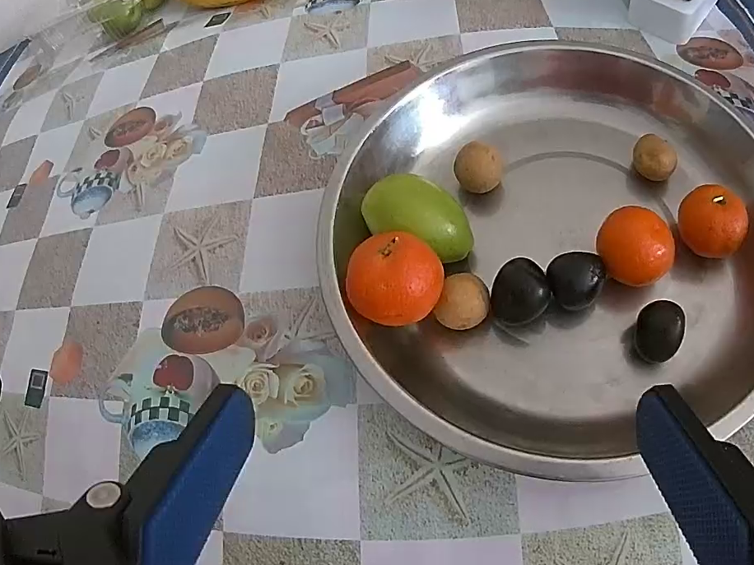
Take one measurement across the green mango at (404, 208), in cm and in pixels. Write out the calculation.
True size ≈ 5.4 cm
Edges: (365, 192), (473, 236)
Apparent size = √((473 − 365)² + (236 − 192)²) = 117 px
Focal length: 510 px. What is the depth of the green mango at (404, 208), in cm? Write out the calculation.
Distance = focal length × true size / apparent size = 510 × 5.4 / 117 = 23.5 cm
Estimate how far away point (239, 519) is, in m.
0.195
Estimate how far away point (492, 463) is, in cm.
16.9
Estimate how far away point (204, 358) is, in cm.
23.6
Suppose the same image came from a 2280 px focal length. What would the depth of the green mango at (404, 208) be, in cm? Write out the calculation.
Distance = focal length × true size / apparent size = 2280 × 5.4 / 117 = 105.2 cm
